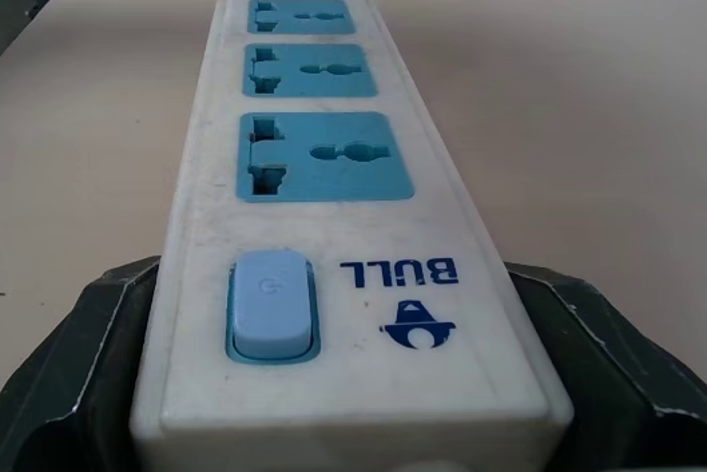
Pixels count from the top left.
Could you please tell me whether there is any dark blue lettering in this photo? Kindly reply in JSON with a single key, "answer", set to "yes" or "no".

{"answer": "yes"}

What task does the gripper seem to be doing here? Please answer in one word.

Grasping

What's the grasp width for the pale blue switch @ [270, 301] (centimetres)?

1.1

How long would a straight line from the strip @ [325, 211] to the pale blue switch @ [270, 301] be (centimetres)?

2.3

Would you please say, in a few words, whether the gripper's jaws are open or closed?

Open, around the power strip

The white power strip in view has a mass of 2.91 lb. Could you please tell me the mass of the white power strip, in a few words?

2.91 lb

